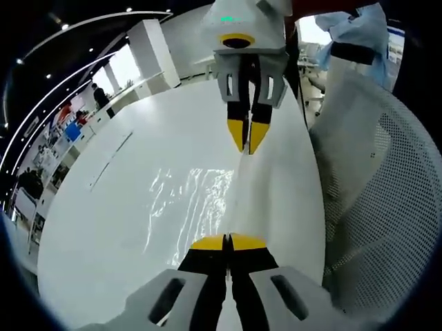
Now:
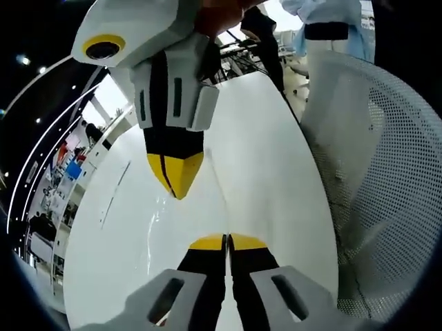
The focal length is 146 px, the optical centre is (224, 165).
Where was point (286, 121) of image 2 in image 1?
[297, 129]
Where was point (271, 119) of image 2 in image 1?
[284, 123]
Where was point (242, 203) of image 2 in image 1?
[243, 196]
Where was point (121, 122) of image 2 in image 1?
[130, 93]
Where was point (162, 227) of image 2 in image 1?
[156, 204]
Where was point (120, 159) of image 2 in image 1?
[122, 128]
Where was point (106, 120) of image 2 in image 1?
[114, 89]
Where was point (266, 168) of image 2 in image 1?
[272, 168]
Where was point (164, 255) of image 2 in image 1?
[152, 233]
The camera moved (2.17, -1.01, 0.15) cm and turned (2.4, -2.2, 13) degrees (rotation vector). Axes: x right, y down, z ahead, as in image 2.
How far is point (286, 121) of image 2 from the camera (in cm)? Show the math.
Match in image 1: (297, 129)
Lens distortion: too large to triangulate
Depth by eye ≈ 29.0 cm
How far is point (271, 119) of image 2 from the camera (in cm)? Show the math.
Match in image 1: (284, 123)
Lens distortion: too large to triangulate
Depth by eye ≈ 31.3 cm
